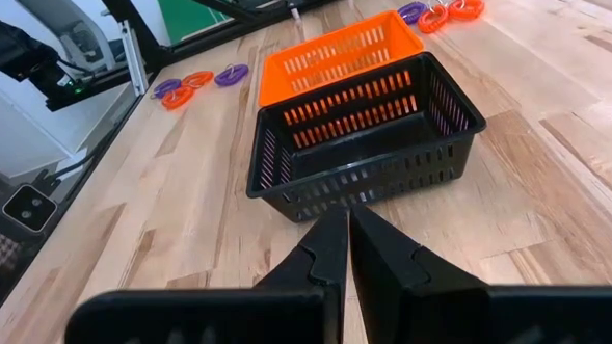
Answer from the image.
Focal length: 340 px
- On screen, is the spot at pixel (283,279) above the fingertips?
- No.
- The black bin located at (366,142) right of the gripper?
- Yes.
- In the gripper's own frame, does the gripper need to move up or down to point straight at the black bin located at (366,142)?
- Down.
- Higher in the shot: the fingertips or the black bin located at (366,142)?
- The black bin located at (366,142).
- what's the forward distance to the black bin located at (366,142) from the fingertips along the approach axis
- Approx. 19.1 cm.
